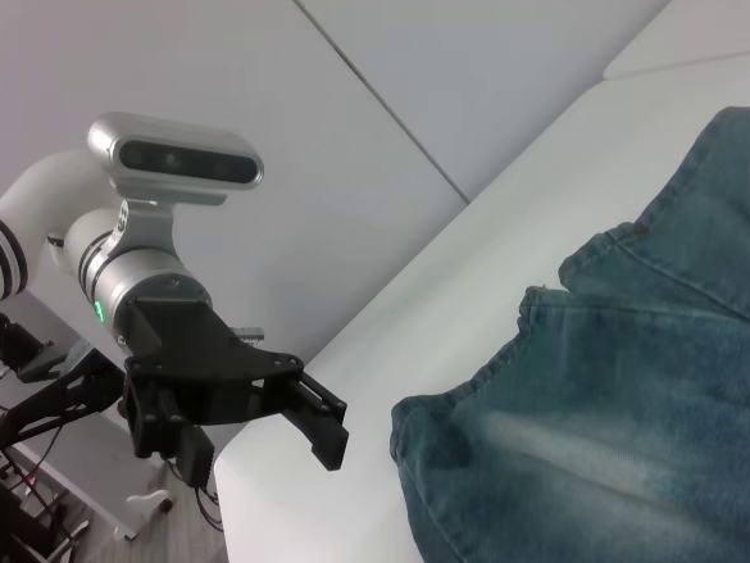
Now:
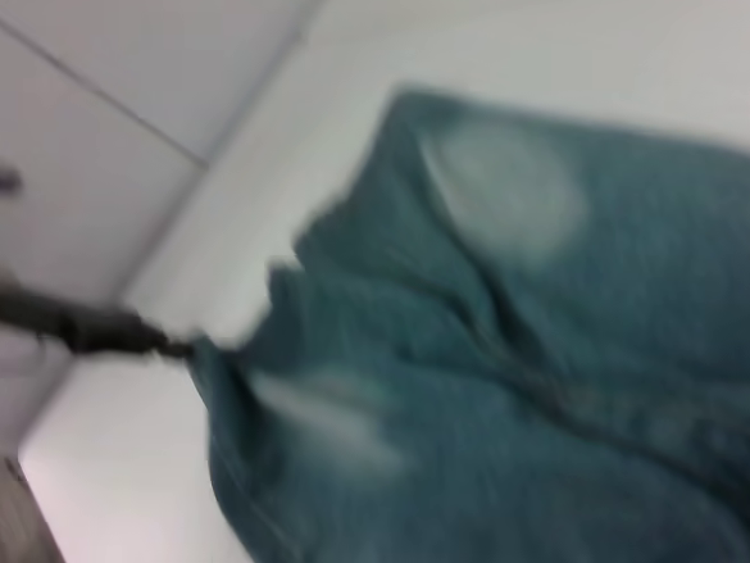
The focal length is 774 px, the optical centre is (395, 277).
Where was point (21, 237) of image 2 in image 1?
[279, 235]
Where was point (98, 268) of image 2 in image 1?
[339, 285]
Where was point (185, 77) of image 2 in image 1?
[470, 113]
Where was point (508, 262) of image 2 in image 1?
out of view
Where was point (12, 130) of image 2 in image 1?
[299, 130]
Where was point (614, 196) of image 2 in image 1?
out of view
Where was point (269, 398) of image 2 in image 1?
[502, 434]
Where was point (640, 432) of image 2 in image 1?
out of view
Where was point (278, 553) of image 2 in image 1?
out of view
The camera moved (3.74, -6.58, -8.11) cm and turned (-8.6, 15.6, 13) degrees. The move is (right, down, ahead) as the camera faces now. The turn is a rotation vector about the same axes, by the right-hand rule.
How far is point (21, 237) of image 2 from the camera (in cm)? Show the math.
Match in image 1: (279, 235)
Lens distortion: small
Without the rotation = (279, 235) rotated by (8.6, -15.6, -13) degrees = (24, 164)
Disparity in y = 164 - 237 = -73 px
Pixels from centre = 164 - 277 = -113 px
Depth = (focal length * move down - pixels from centre * move ahead) / disparity = (774 * (-6.58) - (-113) * (-8.11)) / (-73) = (-5092.92 - 916.43) / (-73) = -6009.35 / (-73) = 82.3 cm
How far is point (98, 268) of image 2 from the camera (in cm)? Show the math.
Match in image 1: (339, 285)
Lens distortion: small
Without the rotation = (339, 285) rotated by (8.6, -15.6, -13) degrees = (107, 204)
Disparity in y = 204 - 268 = -64 px
Pixels from centre = 204 - 277 = -73 px
Depth = (focal length * move down - pixels from centre * move ahead) / disparity = (774 * (-6.58) - (-73) * (-8.11)) / (-64) = (-5092.92 - 592.03) / (-64) = -5684.95 / (-64) = 88.8 cm
